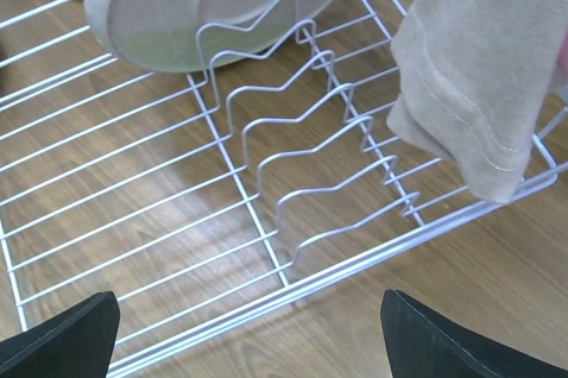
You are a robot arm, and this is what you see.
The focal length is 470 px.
How far forward is the tan garment seen at column 478, row 42, measured from the fingertips along where the gripper points?
approximately 6.9 cm
If you want to line up with the tan garment seen at column 478, row 42, is it a left or a right move?
right
